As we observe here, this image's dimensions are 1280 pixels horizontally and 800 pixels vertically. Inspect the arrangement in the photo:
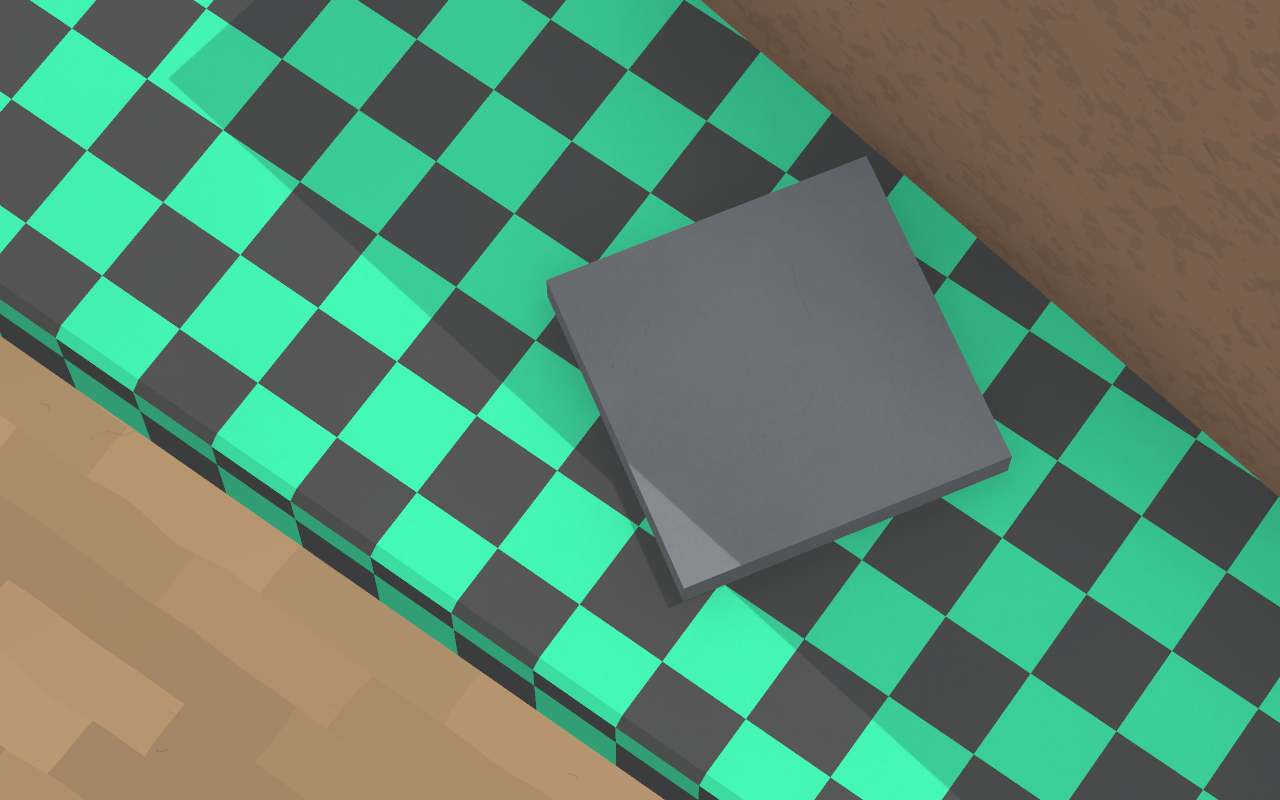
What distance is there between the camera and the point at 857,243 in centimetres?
64.9

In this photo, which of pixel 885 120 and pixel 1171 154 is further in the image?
pixel 885 120

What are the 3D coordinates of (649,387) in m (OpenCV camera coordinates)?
(0.002, -0.002, 0.639)

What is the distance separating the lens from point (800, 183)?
25.71 inches

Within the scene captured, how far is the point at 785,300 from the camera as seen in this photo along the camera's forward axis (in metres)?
0.645

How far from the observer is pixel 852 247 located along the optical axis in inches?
25.54

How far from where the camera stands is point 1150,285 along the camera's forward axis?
615 mm

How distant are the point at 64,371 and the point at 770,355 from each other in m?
0.132

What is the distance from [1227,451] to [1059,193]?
61 mm

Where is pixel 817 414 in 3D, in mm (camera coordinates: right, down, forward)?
(31, 3, 638)

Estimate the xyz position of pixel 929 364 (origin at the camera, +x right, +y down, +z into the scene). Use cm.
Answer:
(5.1, -0.6, 64.1)

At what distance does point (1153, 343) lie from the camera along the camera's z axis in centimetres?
63.2

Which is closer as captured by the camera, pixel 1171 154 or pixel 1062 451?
pixel 1171 154

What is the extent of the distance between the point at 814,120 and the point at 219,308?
4.46 inches

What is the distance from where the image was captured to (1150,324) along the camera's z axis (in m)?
0.627

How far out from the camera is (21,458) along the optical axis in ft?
4.826

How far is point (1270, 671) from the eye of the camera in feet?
2.065

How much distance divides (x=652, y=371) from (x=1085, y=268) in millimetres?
78

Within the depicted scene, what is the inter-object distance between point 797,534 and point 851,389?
0.094ft

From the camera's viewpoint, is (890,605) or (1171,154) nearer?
(1171,154)

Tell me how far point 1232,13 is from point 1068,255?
0.115 metres
